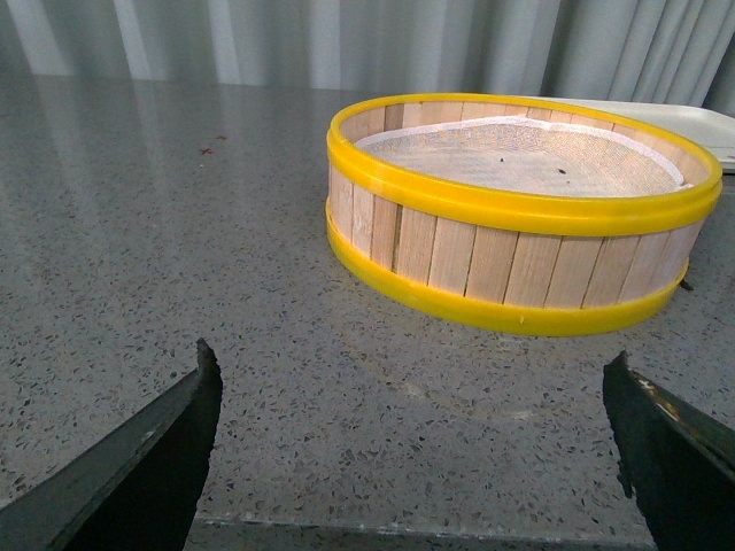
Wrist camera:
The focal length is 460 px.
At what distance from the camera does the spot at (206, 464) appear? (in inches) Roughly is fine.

4

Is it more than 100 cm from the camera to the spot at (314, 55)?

no

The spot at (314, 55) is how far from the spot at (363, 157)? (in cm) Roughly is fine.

57

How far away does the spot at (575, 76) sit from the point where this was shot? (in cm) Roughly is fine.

71

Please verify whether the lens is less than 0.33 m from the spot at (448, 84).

no

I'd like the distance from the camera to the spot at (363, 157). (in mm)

221

